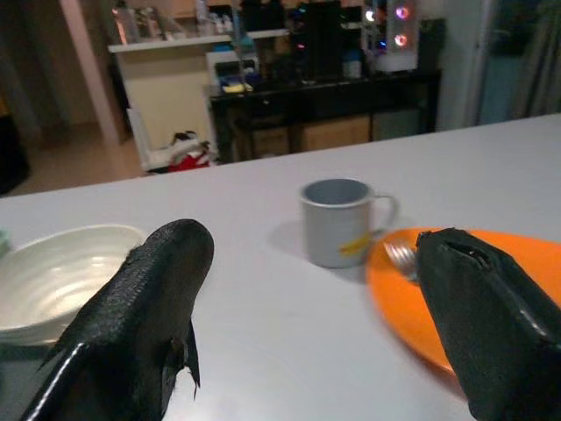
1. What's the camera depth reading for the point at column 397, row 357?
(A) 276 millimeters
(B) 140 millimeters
(A)
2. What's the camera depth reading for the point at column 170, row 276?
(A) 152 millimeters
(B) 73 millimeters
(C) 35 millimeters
(B)
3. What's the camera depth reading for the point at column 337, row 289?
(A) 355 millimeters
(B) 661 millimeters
(A)
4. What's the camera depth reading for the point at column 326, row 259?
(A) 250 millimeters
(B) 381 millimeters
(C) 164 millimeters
(B)
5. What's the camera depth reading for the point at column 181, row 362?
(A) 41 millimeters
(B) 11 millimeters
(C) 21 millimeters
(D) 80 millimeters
(D)
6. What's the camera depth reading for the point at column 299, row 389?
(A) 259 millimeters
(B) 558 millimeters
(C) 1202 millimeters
(A)
